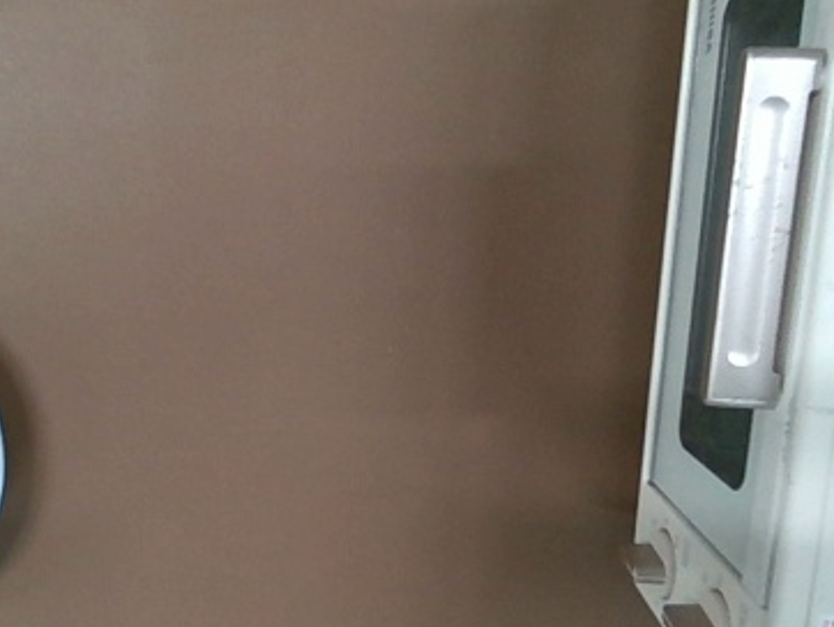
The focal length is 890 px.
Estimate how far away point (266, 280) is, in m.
0.527
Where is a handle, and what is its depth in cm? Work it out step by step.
Pixel: (740, 379)
Edge pixels: (739, 405), (785, 49)
Size in the image = √((785 − 739)² + (405 − 49)²) = 359 px
Real size ≈ 13.2 cm
Distance = focal length × real size ÷ size in the image = 890 × 13.2 ÷ 359 = 32.7 cm
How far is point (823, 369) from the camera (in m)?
0.320
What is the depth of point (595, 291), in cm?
52.2
